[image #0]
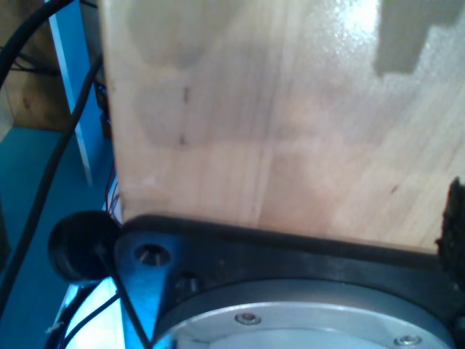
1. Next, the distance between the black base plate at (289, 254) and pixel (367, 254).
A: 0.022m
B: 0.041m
A
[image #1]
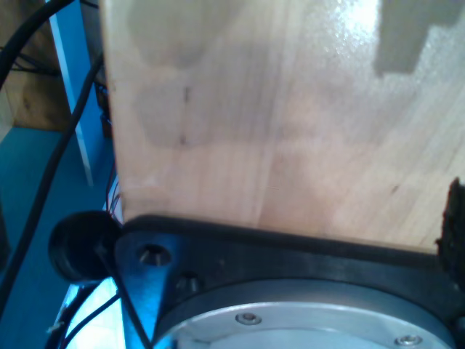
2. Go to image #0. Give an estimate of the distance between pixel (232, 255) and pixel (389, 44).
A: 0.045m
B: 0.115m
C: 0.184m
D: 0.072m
D
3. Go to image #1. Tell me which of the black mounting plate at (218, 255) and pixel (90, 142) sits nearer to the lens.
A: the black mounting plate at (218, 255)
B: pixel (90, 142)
A
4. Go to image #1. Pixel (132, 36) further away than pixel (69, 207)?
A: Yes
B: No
B
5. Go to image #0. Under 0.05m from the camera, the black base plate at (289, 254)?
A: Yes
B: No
B
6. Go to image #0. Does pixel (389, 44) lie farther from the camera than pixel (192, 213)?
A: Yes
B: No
B
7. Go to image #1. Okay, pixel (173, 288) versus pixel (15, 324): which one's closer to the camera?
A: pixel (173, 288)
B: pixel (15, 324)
A
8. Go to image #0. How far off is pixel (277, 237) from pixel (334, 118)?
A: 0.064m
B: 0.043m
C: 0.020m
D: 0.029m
B
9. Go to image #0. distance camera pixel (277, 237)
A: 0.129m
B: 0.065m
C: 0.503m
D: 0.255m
A
